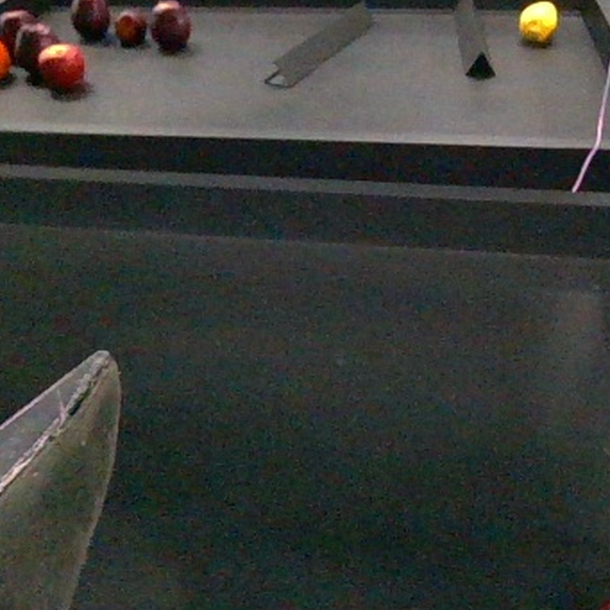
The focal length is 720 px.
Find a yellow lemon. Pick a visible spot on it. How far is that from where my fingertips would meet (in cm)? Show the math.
Where the fingertips would meet: pixel (408, 383), depth ≈ 10.0 cm
Yellow lemon: pixel (541, 24), depth ≈ 125.7 cm
Ahead = object depth - fingertip depth = 125.7 - 10.0 = 115.7 cm
Right of the fingertips ≈ 32.5 cm
Down from the fingertips ≈ -37.5 cm
Straight-line distance = √(ahead² + right² + down²) = √(115.7² + 32.5² + (-37.5)²) = 125.9 cm
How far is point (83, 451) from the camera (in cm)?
8.6
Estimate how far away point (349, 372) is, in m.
0.649
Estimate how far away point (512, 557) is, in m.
0.501
